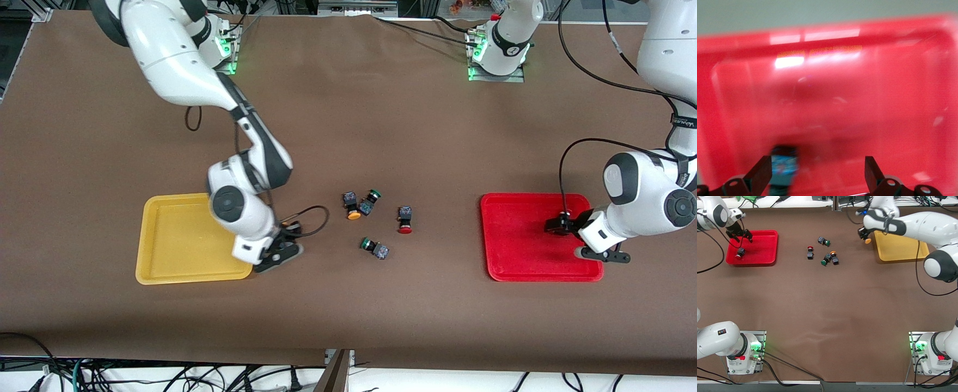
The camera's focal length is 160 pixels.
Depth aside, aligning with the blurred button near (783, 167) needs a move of 4.5 centimeters left and 2.4 centimeters down.
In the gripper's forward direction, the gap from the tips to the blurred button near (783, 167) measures 2.8 centimeters.
